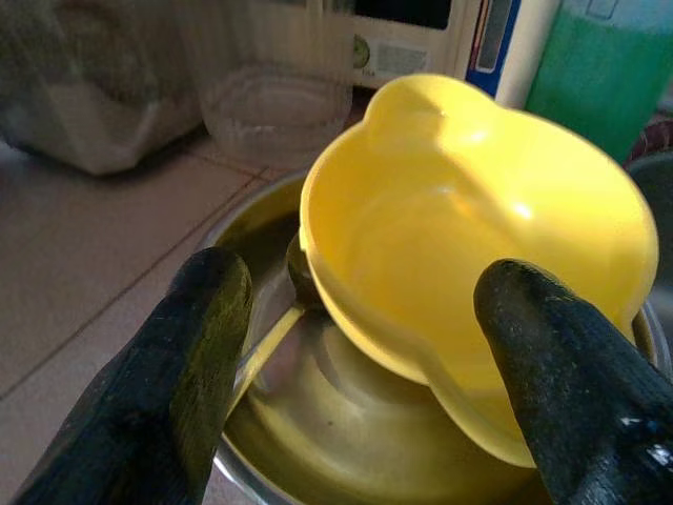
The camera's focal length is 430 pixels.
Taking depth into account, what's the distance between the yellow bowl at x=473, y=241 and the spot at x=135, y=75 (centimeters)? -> I get 18.2cm.
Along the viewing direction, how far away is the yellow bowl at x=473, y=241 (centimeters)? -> I'd say 18.0cm.
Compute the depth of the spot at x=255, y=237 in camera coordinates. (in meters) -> Approximately 0.191m.
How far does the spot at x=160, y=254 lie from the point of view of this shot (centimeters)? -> Maybe 22.0cm.
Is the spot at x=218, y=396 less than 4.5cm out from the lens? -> no
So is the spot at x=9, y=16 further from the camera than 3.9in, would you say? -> yes
